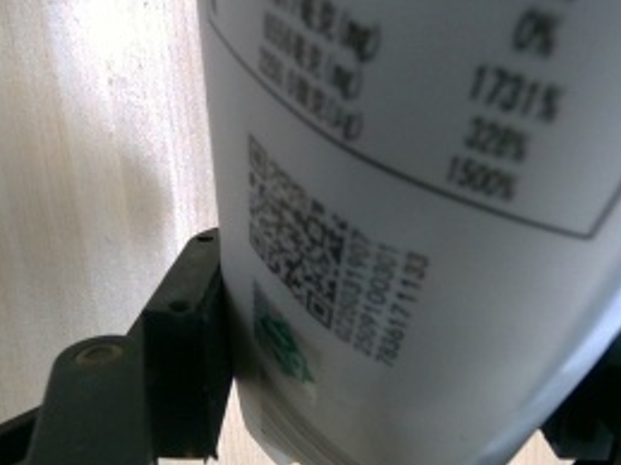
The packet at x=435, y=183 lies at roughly 4.6 cm from the camera.
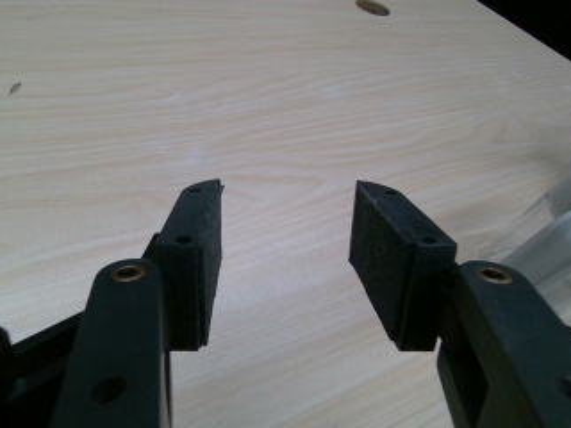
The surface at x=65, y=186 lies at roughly 23.0 cm from the camera.
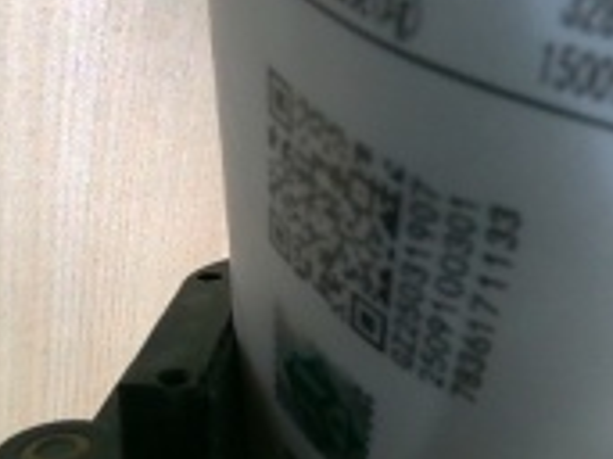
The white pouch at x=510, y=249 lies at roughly 5.3 cm from the camera.
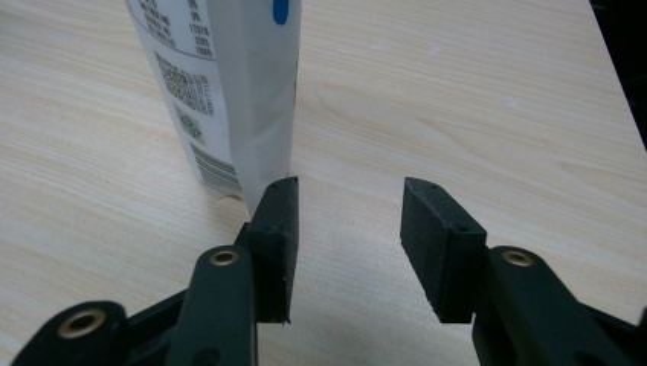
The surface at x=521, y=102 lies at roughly 22.9 cm from the camera.
